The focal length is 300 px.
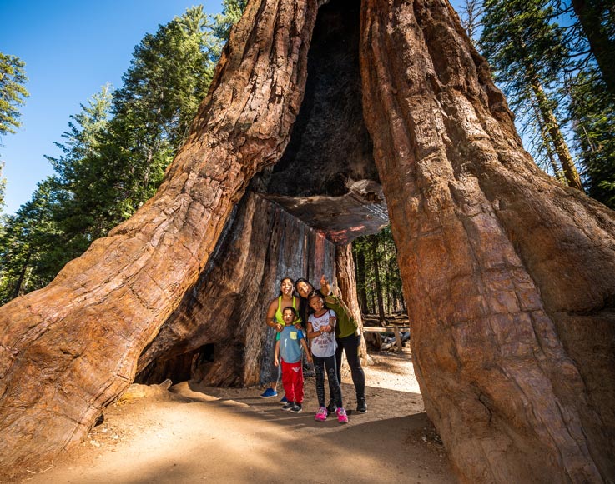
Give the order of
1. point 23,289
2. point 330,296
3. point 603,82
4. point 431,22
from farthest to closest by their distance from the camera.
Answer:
point 23,289 > point 603,82 > point 431,22 > point 330,296

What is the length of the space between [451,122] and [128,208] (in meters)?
13.7

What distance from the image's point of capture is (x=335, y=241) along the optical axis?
30.3 ft

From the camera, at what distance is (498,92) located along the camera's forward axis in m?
4.64

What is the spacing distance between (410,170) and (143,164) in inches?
567

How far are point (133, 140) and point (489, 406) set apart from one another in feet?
55.1

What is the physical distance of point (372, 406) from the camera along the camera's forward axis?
4516mm

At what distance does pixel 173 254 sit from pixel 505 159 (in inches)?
161

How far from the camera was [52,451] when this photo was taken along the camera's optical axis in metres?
2.45

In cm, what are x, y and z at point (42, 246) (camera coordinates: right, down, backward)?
(-1500, 28, -1667)

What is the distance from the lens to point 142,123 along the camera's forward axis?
14.6 m

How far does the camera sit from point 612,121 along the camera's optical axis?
27.3ft

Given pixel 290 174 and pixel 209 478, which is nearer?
pixel 209 478

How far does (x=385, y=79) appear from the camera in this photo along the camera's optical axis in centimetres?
509

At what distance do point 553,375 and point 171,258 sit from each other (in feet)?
12.7

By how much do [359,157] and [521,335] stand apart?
19.6 ft

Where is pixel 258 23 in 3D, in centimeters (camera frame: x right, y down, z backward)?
(-106, -471, -635)

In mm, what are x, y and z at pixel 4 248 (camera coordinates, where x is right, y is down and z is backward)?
(-25205, 555, -24547)

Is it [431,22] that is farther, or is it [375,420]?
[431,22]

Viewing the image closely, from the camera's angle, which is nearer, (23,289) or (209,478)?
(209,478)

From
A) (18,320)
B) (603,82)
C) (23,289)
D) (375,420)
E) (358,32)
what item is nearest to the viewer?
(18,320)

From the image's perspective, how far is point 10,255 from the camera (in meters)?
24.7

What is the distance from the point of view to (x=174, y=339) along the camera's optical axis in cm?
506
